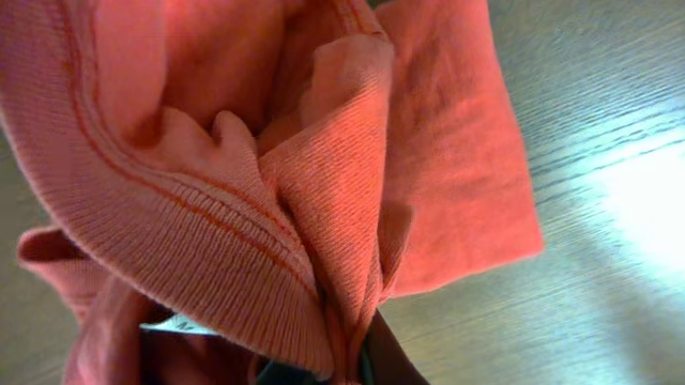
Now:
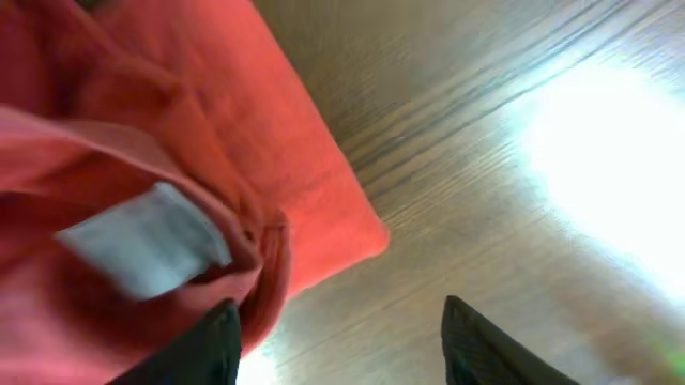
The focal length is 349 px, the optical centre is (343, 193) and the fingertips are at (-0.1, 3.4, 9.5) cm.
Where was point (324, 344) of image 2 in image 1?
[439, 333]
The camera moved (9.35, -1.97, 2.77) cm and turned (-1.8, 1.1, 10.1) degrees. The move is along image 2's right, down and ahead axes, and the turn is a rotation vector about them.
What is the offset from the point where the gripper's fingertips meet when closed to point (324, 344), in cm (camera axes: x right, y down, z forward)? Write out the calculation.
Match in image 1: (439, 333)
Lens distortion: small
Corrected for the turn = (439, 333) rotated by (1.8, -1.1, -10.1) degrees = (453, 302)
Disparity in x = 453 - 324 = 129 px
Pixels from centre = 453 - 343 = 110 px
Depth = (focal length * move right - pixels from centre * move ahead) / disparity = (349 * 9.35 - 110 * 2.77) / 129 = (3263.15 - 304.7) / 129 = 2958.45 / 129 = 22.9 cm
Right of the camera = (x - centre x) * depth / focal length = (324 - 343) * 22.9 / 349 = -1.2 cm
Down from the camera = (y - centre y) * depth / focal length = (344 - 193) * 22.9 / 349 = 9.9 cm
Offset = (right, down, depth) - fingertips = (-1.2, 9.9, 22.9) - (-0.1, 3.4, 9.5) = (-1.1, 6.5, 13.4) cm
Would closing now pinch that exact spot? no
